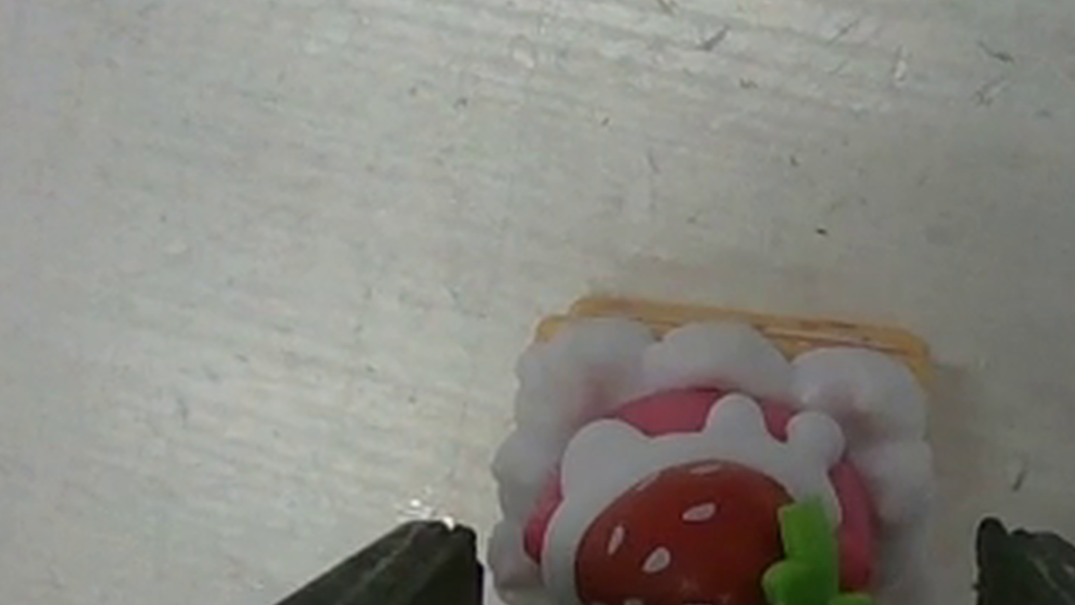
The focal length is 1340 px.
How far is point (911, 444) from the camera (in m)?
0.150
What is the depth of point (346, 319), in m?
0.184
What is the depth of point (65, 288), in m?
0.186
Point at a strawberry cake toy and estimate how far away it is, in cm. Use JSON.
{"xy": [711, 471], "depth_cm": 12.4}
